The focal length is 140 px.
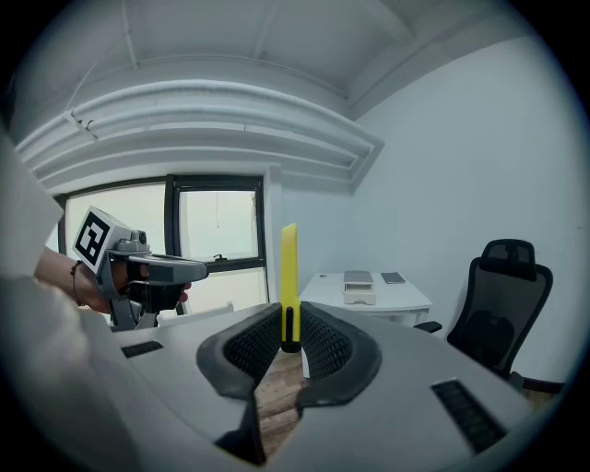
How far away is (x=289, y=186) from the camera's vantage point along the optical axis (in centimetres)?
125.1

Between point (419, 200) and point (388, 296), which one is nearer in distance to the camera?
point (388, 296)

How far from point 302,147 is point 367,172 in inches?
29.41

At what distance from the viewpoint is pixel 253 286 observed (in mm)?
1382

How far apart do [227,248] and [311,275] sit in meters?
0.862

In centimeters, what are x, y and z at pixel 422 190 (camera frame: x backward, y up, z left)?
(-86.9, 34.9, -102.8)

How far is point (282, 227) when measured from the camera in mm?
1180

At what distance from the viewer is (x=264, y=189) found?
4.286 ft

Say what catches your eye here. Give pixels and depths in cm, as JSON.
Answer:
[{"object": "knife", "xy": [288, 277], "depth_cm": 11.0}]

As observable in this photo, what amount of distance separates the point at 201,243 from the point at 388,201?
1809mm

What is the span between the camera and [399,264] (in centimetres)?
109.3

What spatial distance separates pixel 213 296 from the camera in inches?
47.02

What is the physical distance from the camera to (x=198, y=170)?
1.003m

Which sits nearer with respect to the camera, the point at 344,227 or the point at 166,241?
the point at 166,241

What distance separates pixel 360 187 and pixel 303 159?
0.715m

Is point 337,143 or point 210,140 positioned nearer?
point 210,140

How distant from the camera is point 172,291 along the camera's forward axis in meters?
0.157

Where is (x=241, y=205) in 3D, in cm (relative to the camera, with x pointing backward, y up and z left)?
(-132.8, 28.4, 53.5)
